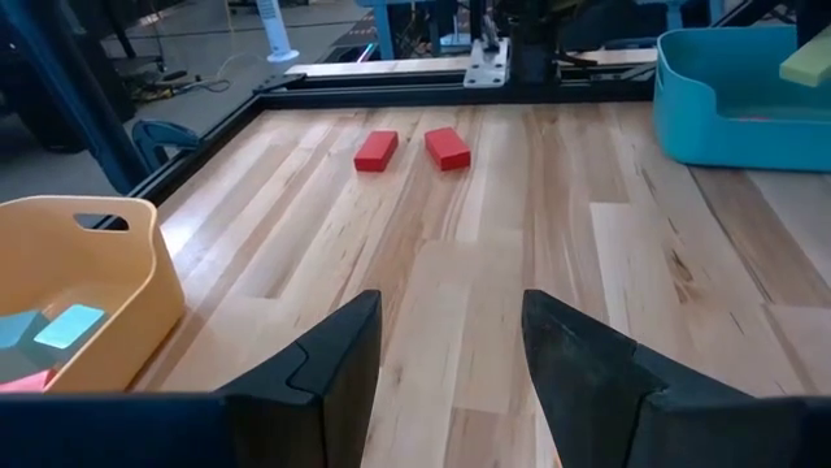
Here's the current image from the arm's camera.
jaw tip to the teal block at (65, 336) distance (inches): 10.5
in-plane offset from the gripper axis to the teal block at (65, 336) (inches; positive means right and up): -8.8, -3.4
